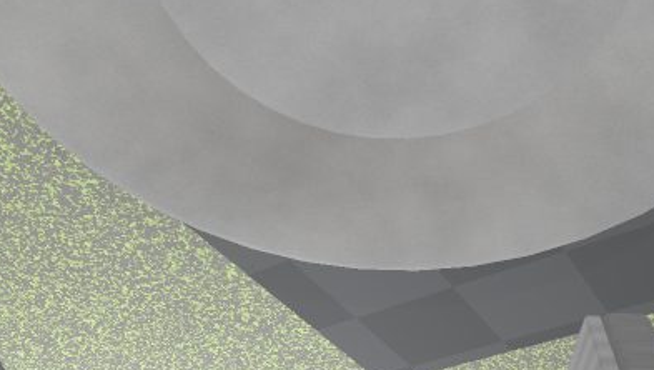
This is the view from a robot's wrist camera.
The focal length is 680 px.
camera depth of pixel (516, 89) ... 219 millimetres
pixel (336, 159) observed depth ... 246 millimetres
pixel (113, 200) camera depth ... 286 millimetres
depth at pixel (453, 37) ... 207 millimetres
